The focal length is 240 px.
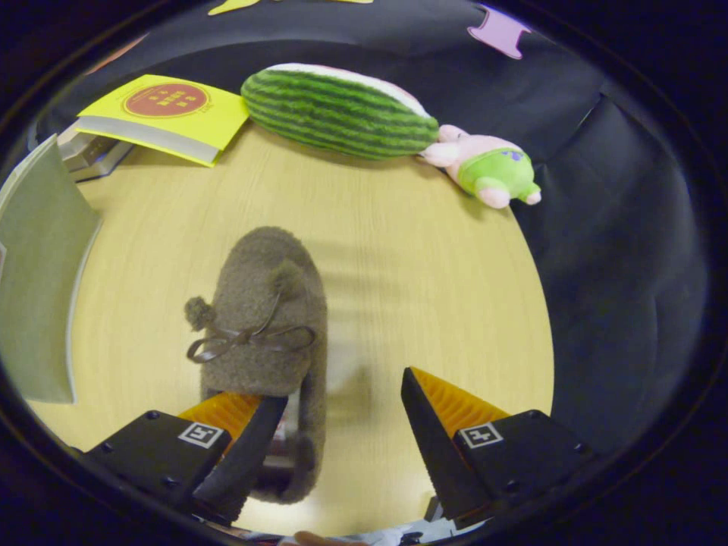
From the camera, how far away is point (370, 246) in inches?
10.44

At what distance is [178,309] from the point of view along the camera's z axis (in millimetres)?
165

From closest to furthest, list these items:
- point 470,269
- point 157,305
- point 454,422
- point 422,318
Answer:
point 454,422
point 157,305
point 422,318
point 470,269

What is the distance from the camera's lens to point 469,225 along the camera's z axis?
35.4cm

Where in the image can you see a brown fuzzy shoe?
[268,318]

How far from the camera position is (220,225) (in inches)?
8.43

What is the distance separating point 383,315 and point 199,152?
0.32m

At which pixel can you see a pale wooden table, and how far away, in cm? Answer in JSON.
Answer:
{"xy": [413, 288], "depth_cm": 26.0}

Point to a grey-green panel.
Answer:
(38, 280)

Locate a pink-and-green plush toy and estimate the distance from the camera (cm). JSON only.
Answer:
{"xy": [489, 171], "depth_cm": 28.9}

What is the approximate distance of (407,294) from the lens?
0.25 metres

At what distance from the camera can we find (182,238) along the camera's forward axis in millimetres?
193

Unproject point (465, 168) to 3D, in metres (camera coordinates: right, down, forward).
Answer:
(0.155, -0.179, 0.313)

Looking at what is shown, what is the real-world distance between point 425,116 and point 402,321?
0.979 ft

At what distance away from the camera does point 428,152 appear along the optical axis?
0.32 m

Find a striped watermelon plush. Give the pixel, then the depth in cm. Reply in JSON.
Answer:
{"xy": [337, 112], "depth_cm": 22.0}

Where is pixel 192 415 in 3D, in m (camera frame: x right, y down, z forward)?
(-0.076, 0.075, 0.070)

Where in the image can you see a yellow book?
(167, 114)

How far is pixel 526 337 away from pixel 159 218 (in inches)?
20.64

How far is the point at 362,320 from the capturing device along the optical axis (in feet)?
0.73

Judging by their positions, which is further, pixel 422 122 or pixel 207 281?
pixel 422 122

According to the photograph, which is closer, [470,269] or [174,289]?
[174,289]

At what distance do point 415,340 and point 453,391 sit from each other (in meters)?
0.12
